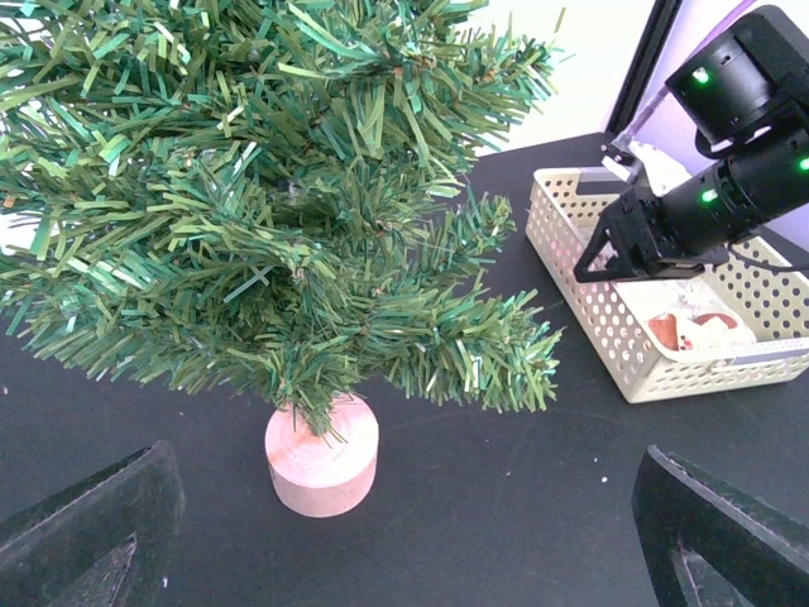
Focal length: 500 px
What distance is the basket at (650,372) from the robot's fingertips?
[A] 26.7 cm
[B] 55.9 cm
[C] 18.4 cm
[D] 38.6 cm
[D]
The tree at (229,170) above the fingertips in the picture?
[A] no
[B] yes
[B]
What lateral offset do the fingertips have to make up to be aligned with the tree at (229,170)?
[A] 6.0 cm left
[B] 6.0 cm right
[A]
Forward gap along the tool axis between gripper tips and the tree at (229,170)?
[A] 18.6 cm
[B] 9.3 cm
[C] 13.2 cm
[B]
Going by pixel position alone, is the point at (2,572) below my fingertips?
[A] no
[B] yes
[B]
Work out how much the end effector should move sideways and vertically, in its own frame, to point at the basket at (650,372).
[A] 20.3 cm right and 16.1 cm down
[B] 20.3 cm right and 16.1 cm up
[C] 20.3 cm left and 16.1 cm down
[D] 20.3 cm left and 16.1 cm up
[A]
